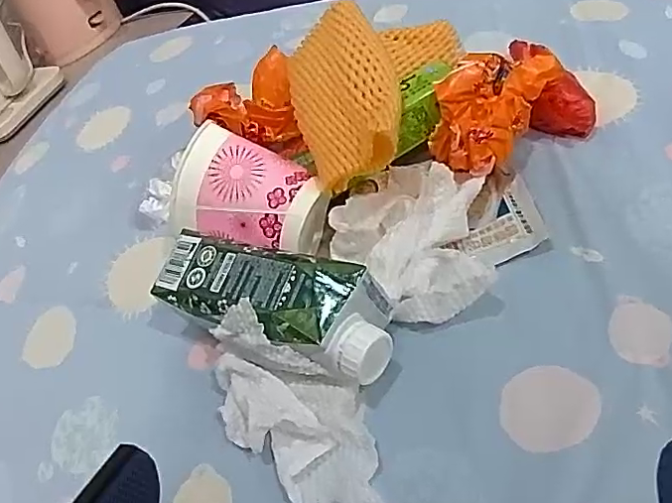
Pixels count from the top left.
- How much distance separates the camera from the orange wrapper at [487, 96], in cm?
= 37.0
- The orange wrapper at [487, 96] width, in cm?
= 5.9
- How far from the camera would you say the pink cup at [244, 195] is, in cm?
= 33.4
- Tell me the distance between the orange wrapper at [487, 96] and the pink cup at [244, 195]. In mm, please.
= 161
